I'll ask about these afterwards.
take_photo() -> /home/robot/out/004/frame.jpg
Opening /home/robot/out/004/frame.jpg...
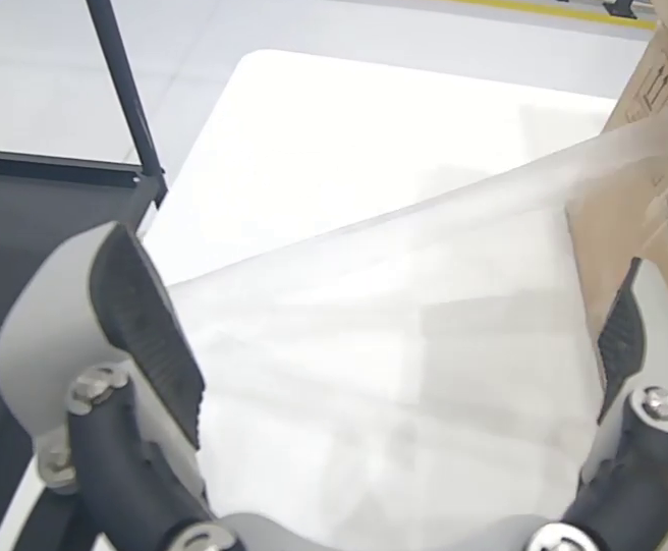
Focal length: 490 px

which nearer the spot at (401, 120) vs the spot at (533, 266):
the spot at (533, 266)
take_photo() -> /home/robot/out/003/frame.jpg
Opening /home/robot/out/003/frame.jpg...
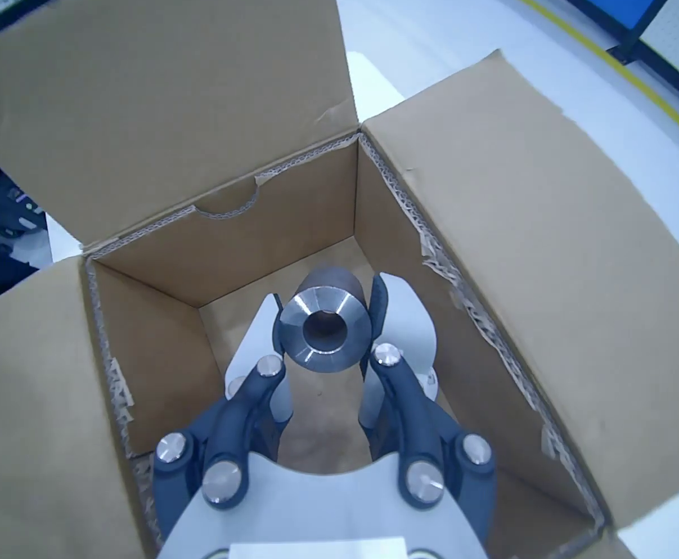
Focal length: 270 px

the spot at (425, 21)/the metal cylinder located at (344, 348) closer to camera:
the metal cylinder located at (344, 348)
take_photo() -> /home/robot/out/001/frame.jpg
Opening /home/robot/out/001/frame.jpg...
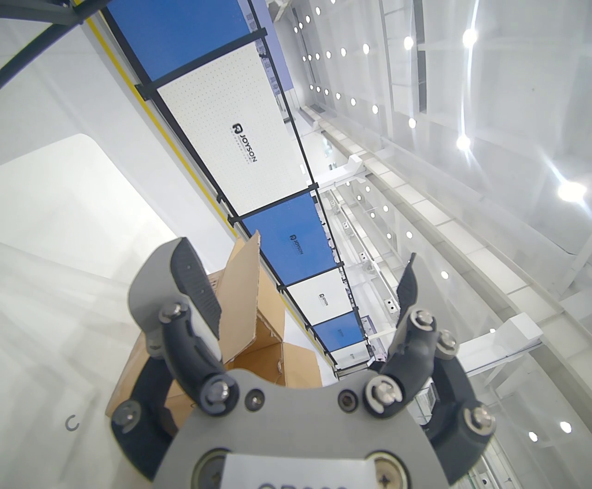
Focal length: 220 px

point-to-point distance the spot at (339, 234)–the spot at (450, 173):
349.1 centimeters
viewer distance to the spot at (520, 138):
305.7 centimeters
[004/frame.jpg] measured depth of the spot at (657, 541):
6.4 centimeters
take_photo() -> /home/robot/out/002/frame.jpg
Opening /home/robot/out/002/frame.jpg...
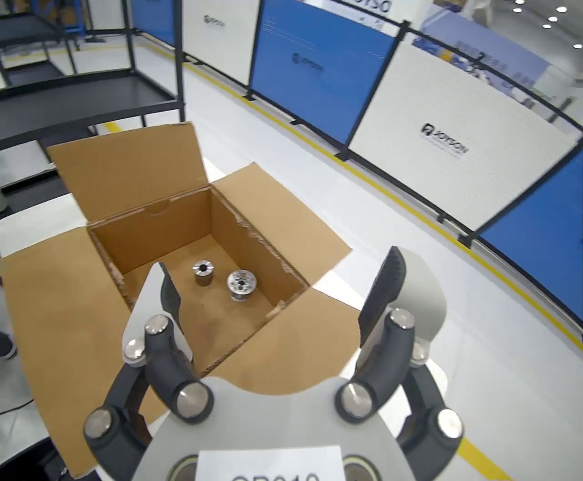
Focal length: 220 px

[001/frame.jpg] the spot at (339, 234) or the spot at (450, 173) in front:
the spot at (450, 173)
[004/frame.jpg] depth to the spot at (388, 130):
44.0 centimeters
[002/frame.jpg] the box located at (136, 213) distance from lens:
38.8 centimeters
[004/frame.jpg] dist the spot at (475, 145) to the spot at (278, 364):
27.2 centimeters
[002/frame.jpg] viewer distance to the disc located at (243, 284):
47.0 centimeters
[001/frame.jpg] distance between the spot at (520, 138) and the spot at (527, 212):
137.2 centimeters
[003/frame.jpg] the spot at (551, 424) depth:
14.5 centimeters
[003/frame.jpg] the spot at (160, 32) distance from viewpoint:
13.4 centimeters
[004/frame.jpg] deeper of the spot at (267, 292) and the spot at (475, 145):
the spot at (475, 145)
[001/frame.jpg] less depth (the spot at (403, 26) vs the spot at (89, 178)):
the spot at (89, 178)
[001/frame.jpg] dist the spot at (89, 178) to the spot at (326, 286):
389.6 centimeters
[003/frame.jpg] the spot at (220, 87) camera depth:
16.0 centimeters
